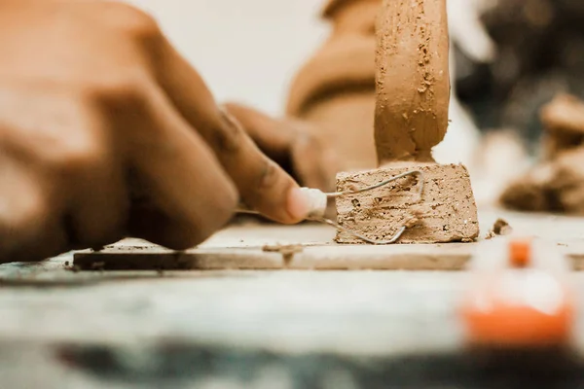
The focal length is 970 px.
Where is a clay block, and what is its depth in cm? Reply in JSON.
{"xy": [405, 203], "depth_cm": 46.2}
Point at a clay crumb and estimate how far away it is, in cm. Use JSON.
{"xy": [284, 251], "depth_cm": 38.7}
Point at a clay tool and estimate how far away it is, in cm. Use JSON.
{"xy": [324, 197], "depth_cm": 43.5}
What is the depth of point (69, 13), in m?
0.355
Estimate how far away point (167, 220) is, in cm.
36.5
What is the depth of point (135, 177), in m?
0.351
